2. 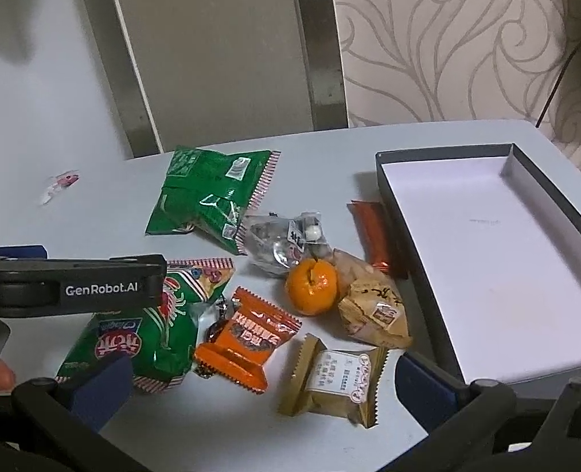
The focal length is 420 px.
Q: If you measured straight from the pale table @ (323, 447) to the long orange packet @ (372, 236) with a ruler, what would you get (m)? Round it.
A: 0.21 m
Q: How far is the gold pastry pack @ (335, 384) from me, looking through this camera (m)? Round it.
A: 0.26 m
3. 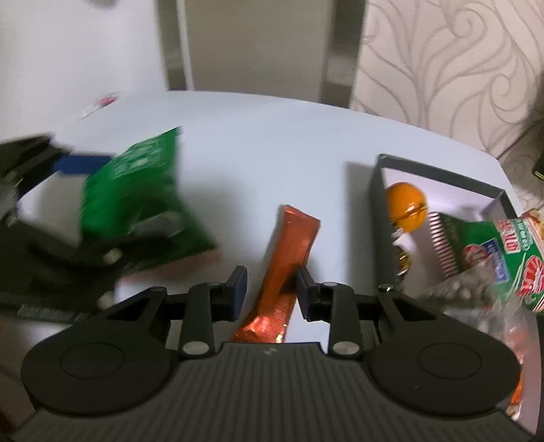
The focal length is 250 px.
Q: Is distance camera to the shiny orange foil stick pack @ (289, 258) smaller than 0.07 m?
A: nope
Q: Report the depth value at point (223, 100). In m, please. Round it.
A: 0.34 m
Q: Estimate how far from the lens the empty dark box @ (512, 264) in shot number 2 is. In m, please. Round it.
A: 0.35 m
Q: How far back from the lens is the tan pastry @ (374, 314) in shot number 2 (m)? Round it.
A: 0.29 m
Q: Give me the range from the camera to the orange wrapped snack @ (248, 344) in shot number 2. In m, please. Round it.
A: 0.30 m
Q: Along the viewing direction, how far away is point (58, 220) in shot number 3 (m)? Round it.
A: 0.19 m
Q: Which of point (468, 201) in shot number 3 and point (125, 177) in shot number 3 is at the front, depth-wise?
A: point (125, 177) in shot number 3
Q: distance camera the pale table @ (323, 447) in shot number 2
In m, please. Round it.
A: 0.25 m
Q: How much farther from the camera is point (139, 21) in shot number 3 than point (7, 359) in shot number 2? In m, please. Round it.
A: 0.06 m
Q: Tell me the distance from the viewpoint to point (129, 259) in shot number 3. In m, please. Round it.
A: 0.14 m
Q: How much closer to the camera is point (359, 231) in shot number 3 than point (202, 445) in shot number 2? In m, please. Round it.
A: 0.06 m
